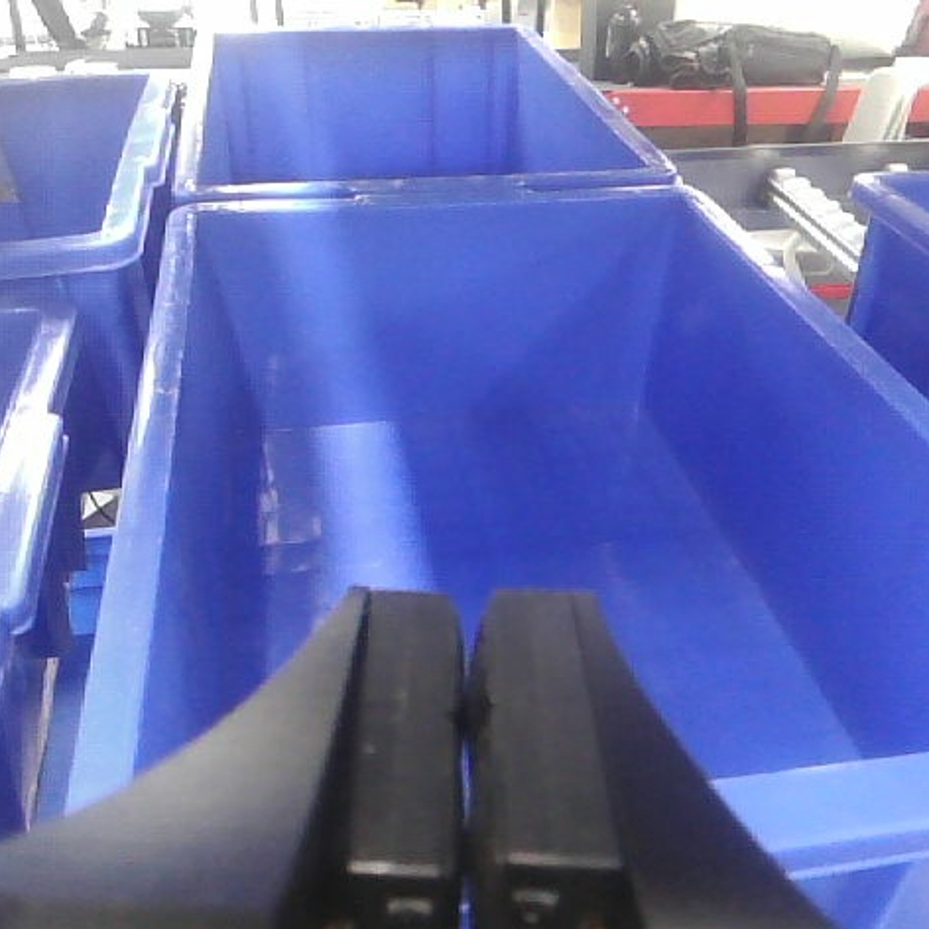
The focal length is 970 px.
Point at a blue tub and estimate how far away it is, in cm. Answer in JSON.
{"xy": [321, 113], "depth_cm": 107.5}
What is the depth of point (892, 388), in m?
0.458
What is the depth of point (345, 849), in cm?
8.1
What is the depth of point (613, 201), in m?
0.655
